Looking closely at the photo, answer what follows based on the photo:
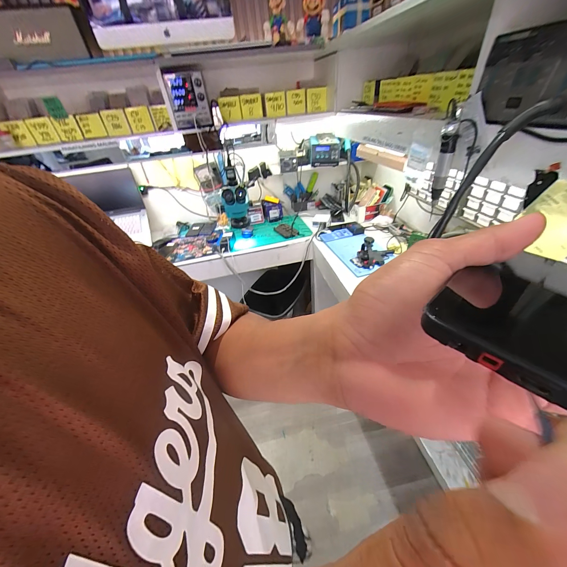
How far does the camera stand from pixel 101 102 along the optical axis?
105.5 centimetres

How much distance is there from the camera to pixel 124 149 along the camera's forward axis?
2.20m

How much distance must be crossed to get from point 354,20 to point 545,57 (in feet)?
3.11

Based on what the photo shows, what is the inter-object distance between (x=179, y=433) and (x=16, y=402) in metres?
0.09

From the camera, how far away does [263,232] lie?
1416mm

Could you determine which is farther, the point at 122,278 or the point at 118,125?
the point at 118,125

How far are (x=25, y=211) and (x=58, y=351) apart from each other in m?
0.10

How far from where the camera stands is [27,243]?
6.08 inches

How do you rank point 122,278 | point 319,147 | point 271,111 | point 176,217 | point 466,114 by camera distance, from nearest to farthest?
point 122,278
point 466,114
point 271,111
point 319,147
point 176,217

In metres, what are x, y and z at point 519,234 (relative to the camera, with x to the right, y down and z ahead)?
(0.126, -0.026, 0.135)

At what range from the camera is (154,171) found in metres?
1.28

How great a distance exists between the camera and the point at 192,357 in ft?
0.78

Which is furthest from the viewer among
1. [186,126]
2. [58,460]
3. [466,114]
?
[186,126]

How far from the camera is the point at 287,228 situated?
140.1 cm

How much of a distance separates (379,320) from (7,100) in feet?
5.11

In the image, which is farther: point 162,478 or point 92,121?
point 92,121

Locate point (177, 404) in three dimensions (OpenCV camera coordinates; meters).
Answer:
(-0.077, 0.088, 0.184)

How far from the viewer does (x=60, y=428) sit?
126 millimetres

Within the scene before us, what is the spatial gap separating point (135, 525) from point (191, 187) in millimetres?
1477

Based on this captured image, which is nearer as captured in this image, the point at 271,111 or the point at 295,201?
the point at 271,111

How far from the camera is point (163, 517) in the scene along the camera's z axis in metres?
0.15

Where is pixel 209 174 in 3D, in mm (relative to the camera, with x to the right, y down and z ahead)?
(-390, -579, 1341)

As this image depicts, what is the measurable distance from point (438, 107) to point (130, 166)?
1.28m
